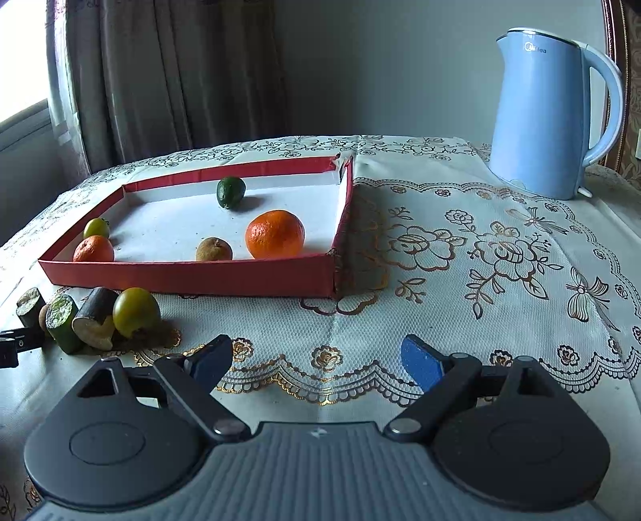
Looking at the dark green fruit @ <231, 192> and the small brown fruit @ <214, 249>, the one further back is the dark green fruit.
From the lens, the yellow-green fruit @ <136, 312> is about 16cm away.
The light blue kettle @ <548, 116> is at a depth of 26cm.
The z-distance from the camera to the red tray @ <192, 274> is 19cm.
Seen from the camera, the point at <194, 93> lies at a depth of 80cm.
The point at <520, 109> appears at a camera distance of 28cm.
